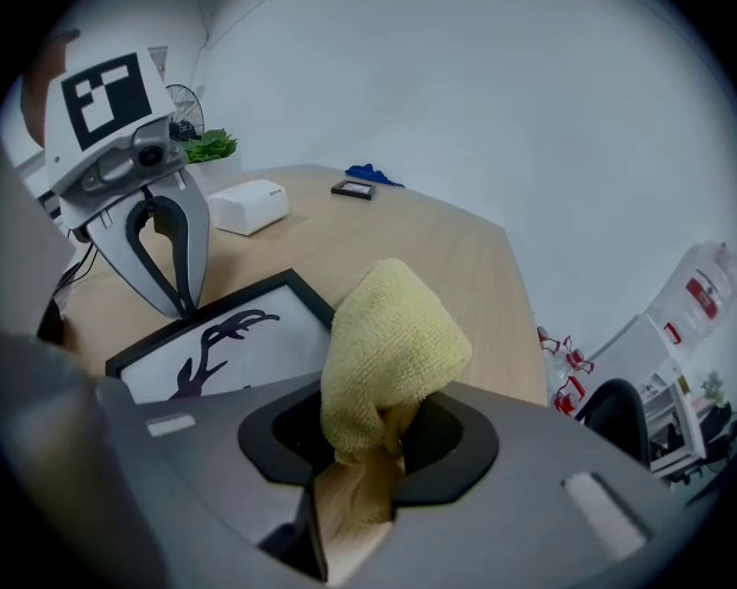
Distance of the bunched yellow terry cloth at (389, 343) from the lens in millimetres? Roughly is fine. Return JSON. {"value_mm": 71}
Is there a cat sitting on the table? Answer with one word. No
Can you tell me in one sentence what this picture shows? A gripper holds a yellow cloth over a wooden table with a black-framed picture on it, while a second gripper with a black-and-white marker reaches in from the left.
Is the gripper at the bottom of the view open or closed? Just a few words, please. Closed on something
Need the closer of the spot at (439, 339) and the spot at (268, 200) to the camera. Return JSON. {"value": "spot at (439, 339)"}
